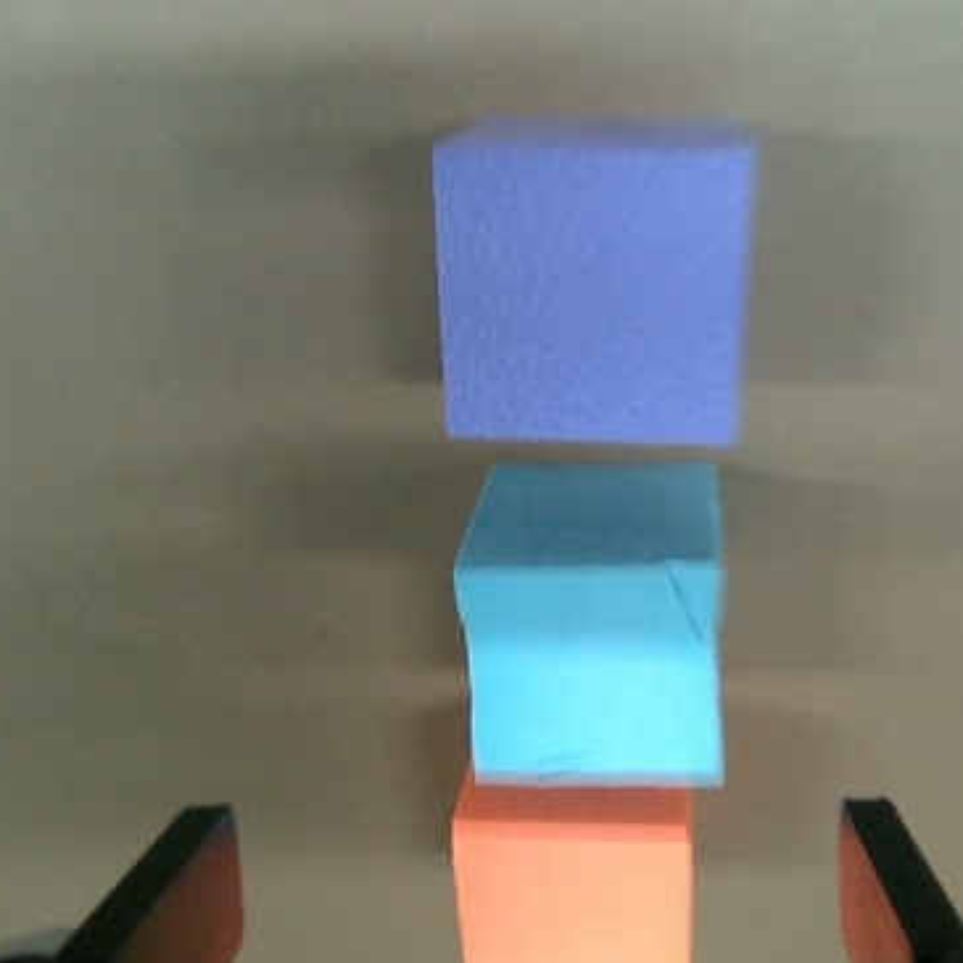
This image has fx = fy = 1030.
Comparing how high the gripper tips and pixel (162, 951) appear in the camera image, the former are higher.
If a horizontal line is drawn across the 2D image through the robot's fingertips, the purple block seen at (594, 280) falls above it.
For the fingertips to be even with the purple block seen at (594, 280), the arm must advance 0.045 meters.
